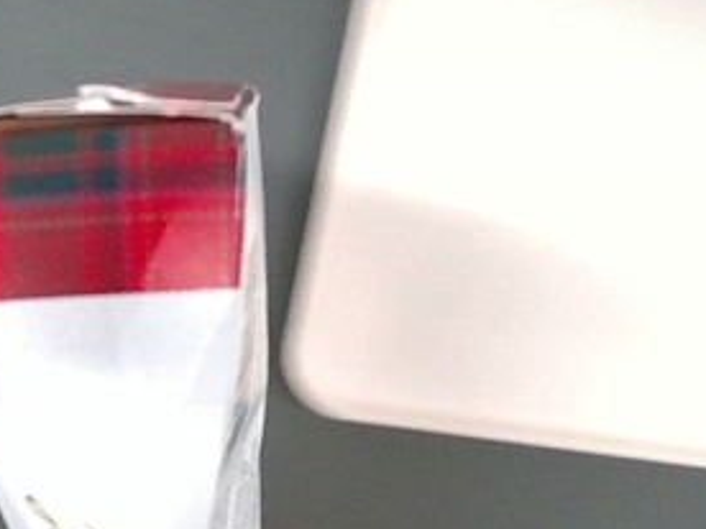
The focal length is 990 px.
Tell me whether pixel 492,16 is closer to the camera than pixel 149,192. Yes or no?
no
What's the distance from my viewpoint to pixel 456,8? (in cm)
43.8 cm
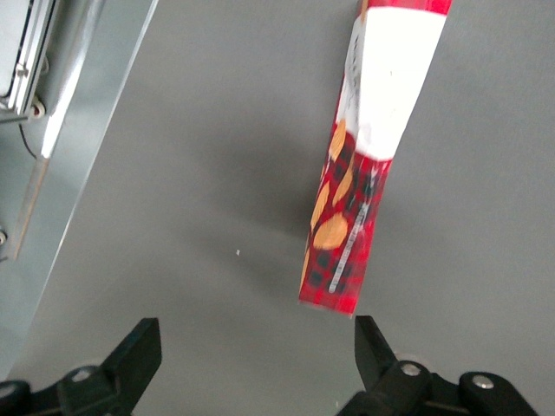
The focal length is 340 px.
Tell me whether pixel 420,51 is closer to the camera than pixel 469,269. Yes or no?
yes
What's the distance from my viewpoint to pixel 542,120? (in cm)
26.5 cm
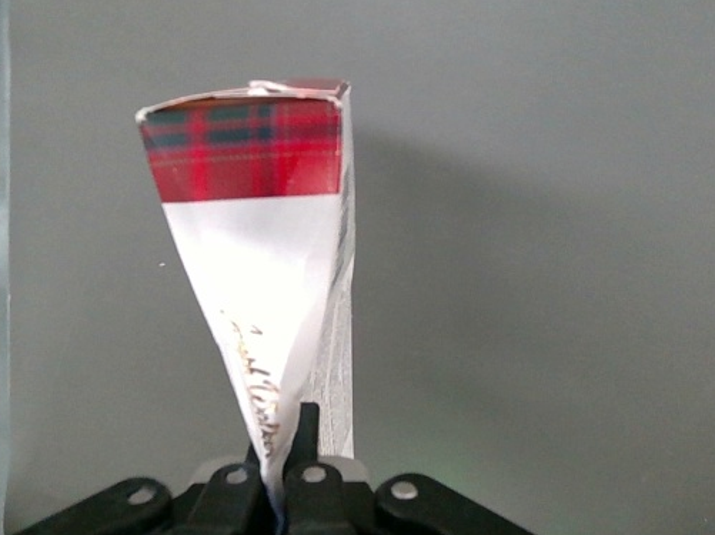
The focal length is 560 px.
Tell me whether pixel 120,310 is closer to the camera than pixel 89,518. Yes or no?
no
What's the distance from my viewpoint to pixel 313,432? (in cm)
14.3 cm
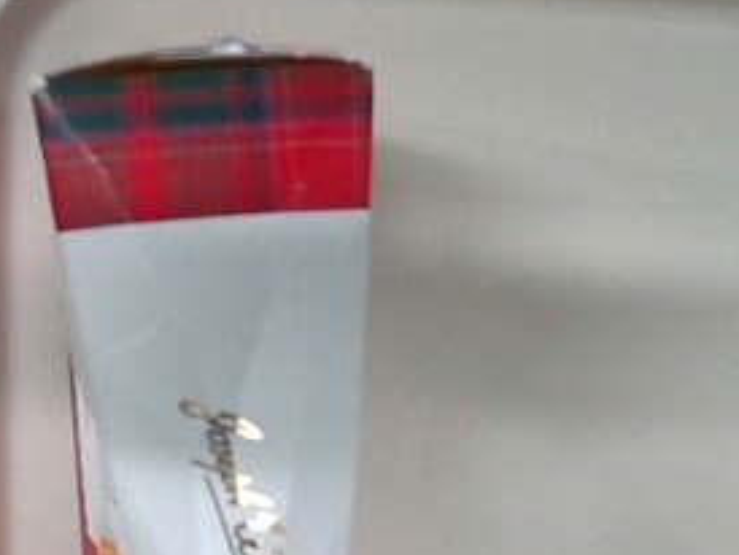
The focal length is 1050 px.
Tell me whether pixel 346,49 is closer to the camera than pixel 136,227. Yes or no?
no
What's the distance from my viewpoint to pixel 155,268? (in cm)
12.0 cm
